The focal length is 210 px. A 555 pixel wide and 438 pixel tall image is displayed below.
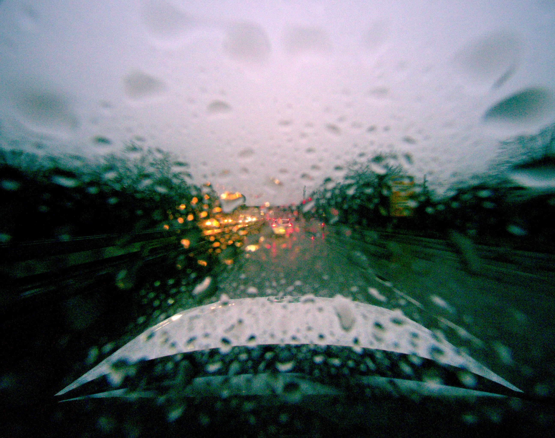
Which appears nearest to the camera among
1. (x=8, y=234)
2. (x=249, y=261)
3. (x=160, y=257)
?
(x=160, y=257)

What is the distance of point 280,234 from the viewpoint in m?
16.4

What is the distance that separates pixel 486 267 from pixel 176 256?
8.69 m

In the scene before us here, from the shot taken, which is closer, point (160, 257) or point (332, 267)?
point (160, 257)

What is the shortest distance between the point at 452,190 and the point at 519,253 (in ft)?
46.2

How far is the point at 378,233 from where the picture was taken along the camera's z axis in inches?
869

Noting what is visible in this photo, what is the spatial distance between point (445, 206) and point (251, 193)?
124ft

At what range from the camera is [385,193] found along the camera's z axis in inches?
861

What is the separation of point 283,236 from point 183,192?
3789 centimetres

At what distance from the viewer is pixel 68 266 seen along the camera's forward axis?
337 centimetres

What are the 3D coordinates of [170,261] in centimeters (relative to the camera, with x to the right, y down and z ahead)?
(-264, 102, 496)

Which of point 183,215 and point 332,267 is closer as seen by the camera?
point 332,267

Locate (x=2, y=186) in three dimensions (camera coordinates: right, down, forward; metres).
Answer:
(-22.83, -2.54, 17.01)

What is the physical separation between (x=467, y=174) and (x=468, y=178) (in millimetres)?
478

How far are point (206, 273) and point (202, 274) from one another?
0.27 meters

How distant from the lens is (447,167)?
64.3 ft

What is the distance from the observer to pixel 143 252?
4.56 meters

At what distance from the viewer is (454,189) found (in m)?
19.6

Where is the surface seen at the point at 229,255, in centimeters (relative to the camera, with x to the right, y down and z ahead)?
(-205, 145, 812)

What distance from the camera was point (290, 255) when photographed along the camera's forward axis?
16299mm

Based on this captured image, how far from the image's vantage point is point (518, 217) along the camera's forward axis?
14.4m

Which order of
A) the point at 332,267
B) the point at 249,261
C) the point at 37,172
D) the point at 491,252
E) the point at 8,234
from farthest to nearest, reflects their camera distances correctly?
the point at 37,172, the point at 8,234, the point at 491,252, the point at 249,261, the point at 332,267

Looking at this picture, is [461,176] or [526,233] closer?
[526,233]
